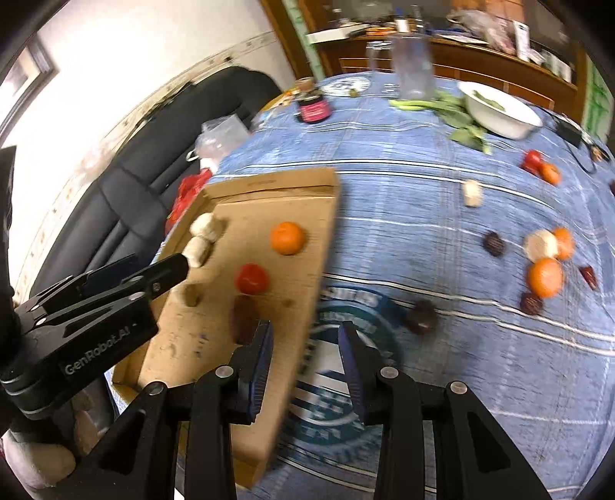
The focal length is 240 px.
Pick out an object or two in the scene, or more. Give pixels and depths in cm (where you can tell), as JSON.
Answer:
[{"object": "date", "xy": [243, 319], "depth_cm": 19.3}, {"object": "dark round fruit", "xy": [422, 315], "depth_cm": 15.6}, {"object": "tomato", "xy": [532, 160]}]

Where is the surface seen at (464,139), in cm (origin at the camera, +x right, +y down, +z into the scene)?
(21.7, -17.1, 23.3)

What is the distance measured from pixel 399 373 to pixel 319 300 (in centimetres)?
13.7

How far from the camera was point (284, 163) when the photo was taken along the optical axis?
30.3 centimetres

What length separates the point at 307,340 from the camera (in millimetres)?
192

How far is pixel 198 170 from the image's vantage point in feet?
3.085

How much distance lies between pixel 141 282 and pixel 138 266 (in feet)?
0.281

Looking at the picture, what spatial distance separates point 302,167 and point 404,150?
13.3cm

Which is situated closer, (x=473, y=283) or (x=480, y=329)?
(x=480, y=329)

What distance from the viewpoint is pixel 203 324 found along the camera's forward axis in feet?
0.742

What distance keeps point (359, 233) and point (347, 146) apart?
0.438 ft

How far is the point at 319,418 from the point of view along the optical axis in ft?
0.510

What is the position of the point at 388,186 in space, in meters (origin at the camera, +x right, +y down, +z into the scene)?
(0.098, -0.091, 0.251)

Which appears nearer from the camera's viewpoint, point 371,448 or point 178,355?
point 371,448

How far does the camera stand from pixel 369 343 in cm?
17.5

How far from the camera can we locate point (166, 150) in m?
0.844

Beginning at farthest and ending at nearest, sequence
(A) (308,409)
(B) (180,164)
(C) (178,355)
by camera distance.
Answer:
(B) (180,164)
(C) (178,355)
(A) (308,409)

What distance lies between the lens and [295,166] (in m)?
0.294
